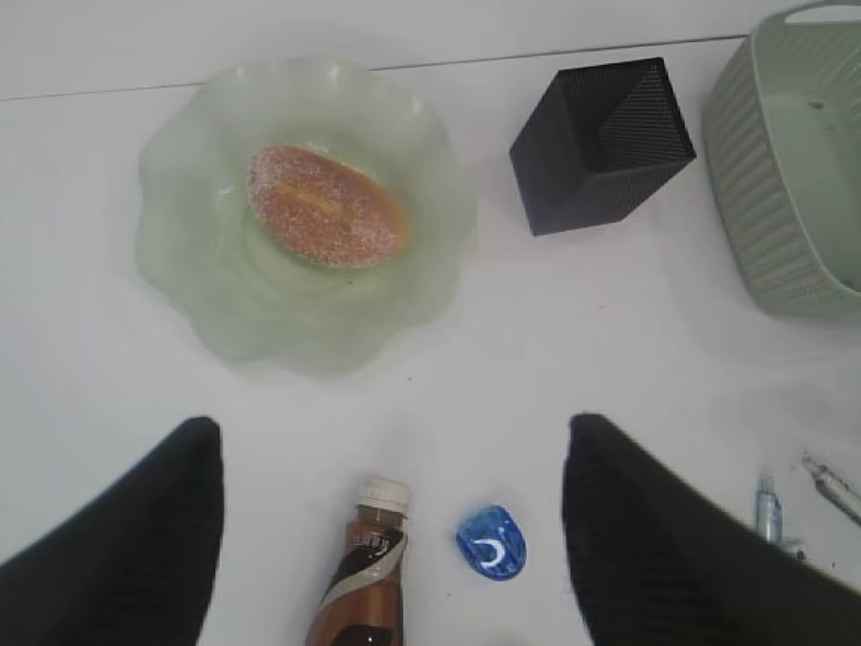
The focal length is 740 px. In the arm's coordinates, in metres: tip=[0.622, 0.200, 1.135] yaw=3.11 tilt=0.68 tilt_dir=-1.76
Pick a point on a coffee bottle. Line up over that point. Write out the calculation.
Coffee bottle: at (357, 625)
Spot straight below the gripper: (311, 496)
Error right in the picture ~ 0.025 m
Error up in the picture ~ -0.067 m
Picture right, in the arm's axes = (cos(yaw), sin(yaw)) = (cos(3.11), sin(3.11)) = (-1.000, 0.032)
Picture up, in the arm's axes = (-sin(yaw), cos(yaw)) = (-0.032, -1.000)
Move = error right * picture right + error up * picture up = 0.025 * (-1.000, 0.032) + (-0.067) * (-0.032, -1.000) = (-0.023, 0.068) m
Goal = tip + move = (0.622, 0.200) + (-0.023, 0.068) = (0.599, 0.268) m
Distance to move = sqrt((-0.023)**2 + 0.068**2) = 0.072 m
Lined up before moving (within 0.02 m)? 0.072 >= 0.02, so no
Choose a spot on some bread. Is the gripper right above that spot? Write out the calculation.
Bread: at (327, 214)
Spot straight below the gripper: (311, 496)
Error right in the picture ~ 0.001 m
Error up in the picture ~ 0.169 m
Picture right, in the arm's axes = (cos(yaw), sin(yaw)) = (cos(3.11), sin(3.11)) = (-1.000, 0.032)
Picture up, in the arm's axes = (-sin(yaw), cos(yaw)) = (-0.032, -1.000)
Move = error right * picture right + error up * picture up = 0.001 * (-1.000, 0.032) + 0.169 * (-0.032, -1.000) = (-0.006, -0.169) m
Goal = tip + move = (0.622, 0.200) + (-0.006, -0.169) = (0.616, 0.031) m
Distance to move = sqrt((-0.006)**2 + (-0.169)**2) = 0.169 m
Lined up (within 0.02 m)? 0.169 >= 0.02, so no
